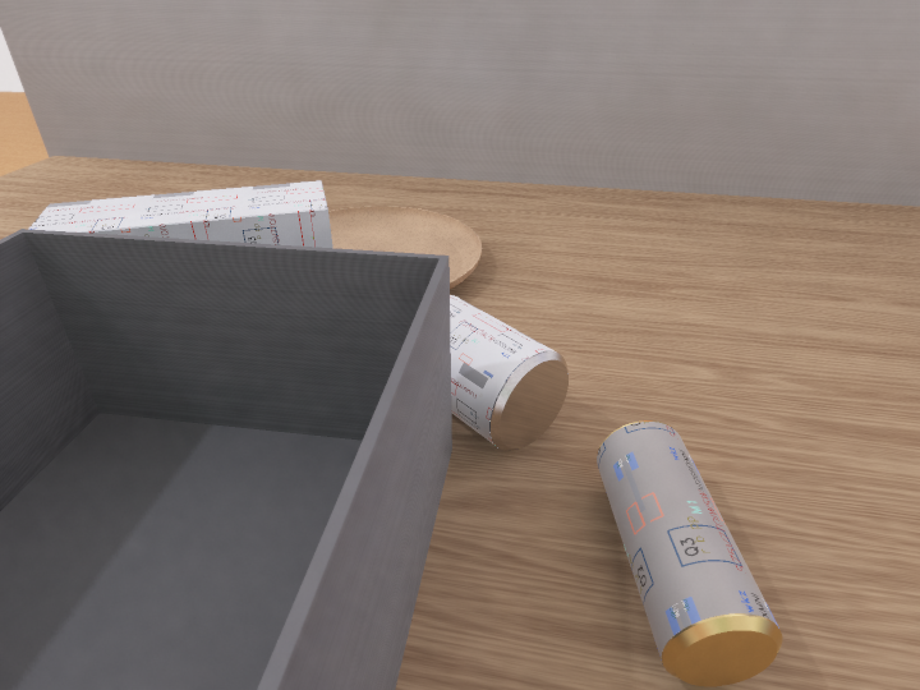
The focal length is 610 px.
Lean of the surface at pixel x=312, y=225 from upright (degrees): 0°
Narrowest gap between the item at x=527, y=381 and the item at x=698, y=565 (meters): 0.049 meters
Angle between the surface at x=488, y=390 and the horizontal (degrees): 57°
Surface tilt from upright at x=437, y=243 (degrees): 89°
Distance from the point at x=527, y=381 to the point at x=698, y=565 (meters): 0.145 meters
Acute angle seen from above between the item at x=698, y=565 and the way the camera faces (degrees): 2°
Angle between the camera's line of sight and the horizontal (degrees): 33°
